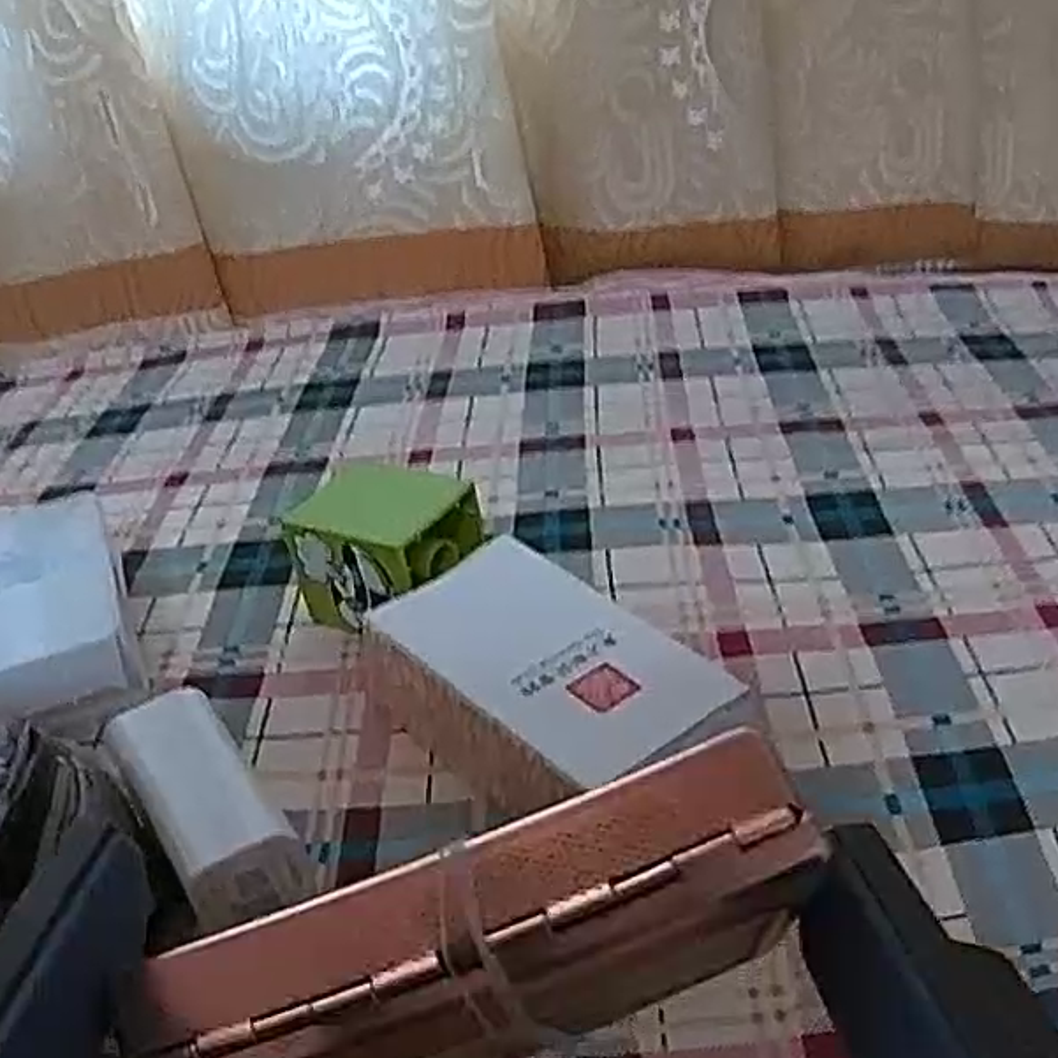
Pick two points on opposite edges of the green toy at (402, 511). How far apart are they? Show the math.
True size ~ 4.8 cm
Opposite edges: (297, 579), (460, 475)
Size in the image = sqrt((460 - 297)**2 + (579 - 475)**2) = 193 px
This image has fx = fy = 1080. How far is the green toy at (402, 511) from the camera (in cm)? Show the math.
Depth = focal length * true size / size in the image = 1080 * 4.8 / 193 = 26.9 cm
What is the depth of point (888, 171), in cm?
42.4
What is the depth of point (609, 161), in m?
0.432
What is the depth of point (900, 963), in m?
0.086
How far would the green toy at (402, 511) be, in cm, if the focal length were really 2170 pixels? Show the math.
Depth = focal length * true size / size in the image = 2170 * 4.8 / 193 = 54.0 cm
